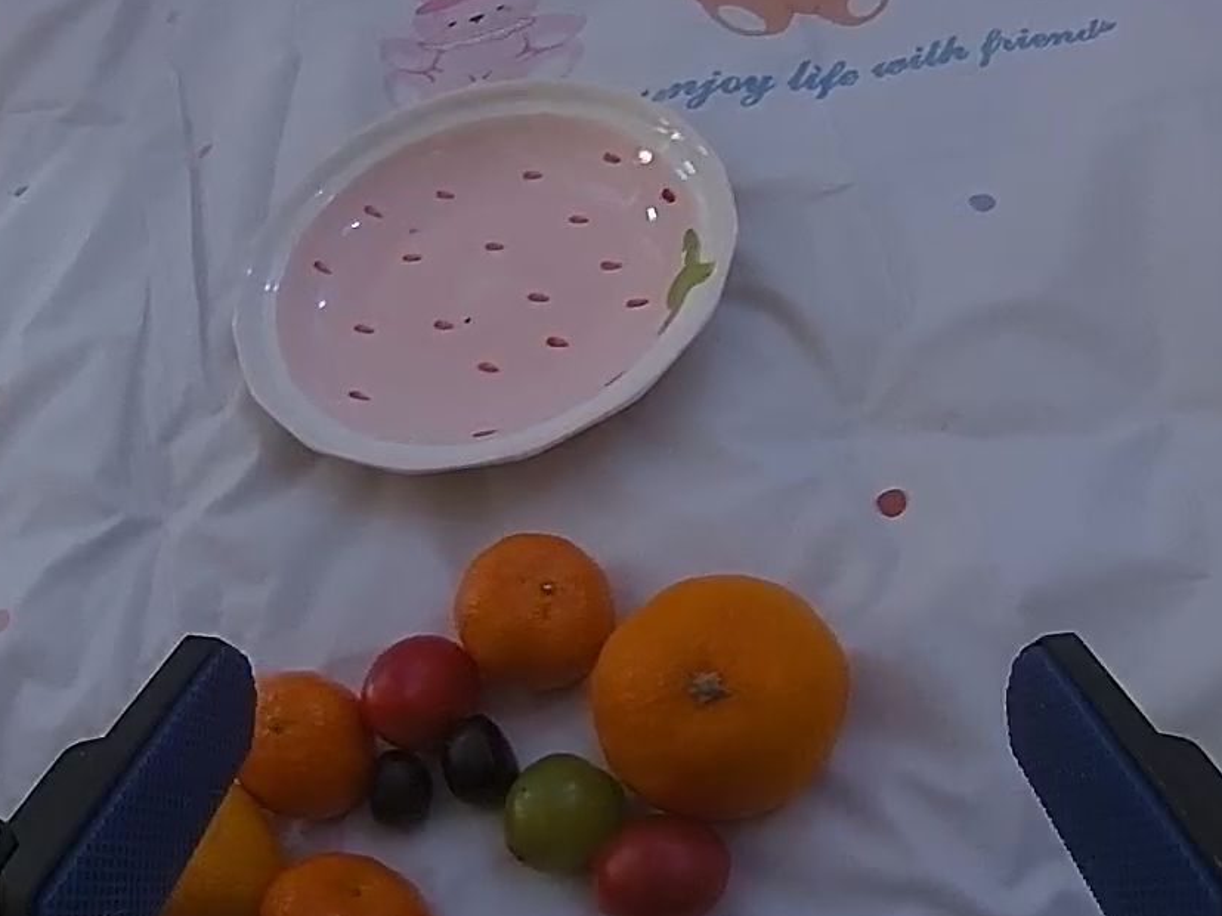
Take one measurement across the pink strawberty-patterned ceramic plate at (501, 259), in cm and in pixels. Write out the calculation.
Actual span ~ 19.8 cm
Edge pixels: (252, 389), (716, 157)
Apparent span = sqrt((716 - 252)**2 + (389 - 157)**2) = 519 px
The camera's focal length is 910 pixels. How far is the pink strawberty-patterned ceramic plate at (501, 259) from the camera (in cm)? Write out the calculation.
Distance from the camera = focal length * actual span / apparent span = 910 * 19.8 / 519 = 34.7 cm
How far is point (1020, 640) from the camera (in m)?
0.221
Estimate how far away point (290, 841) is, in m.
0.222
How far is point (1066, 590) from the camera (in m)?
0.227
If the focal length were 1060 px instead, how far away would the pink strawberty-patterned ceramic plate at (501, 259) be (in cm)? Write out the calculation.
Distance from the camera = focal length * actual span / apparent span = 1060 * 19.8 / 519 = 40.4 cm
